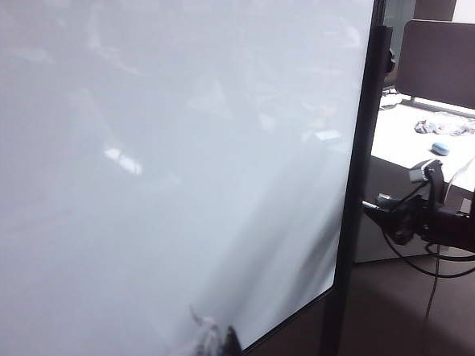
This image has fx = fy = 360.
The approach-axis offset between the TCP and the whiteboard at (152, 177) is 26.3 centimeters.
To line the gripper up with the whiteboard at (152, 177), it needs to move 9.7 centimeters left.
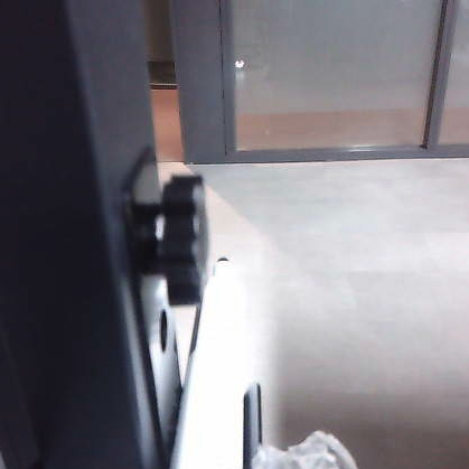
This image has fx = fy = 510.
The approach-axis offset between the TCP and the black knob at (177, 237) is 0.9 centimeters.
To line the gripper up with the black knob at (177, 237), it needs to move 0.4 centimeters right.
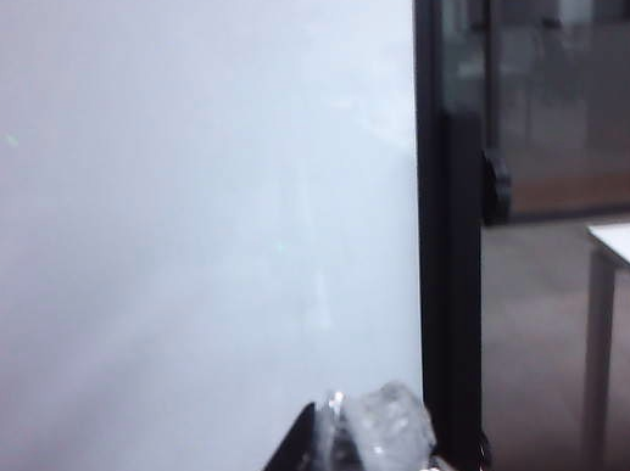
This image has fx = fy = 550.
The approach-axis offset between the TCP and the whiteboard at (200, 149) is 22.0 centimeters.
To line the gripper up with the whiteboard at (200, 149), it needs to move 9.6 centimeters left.
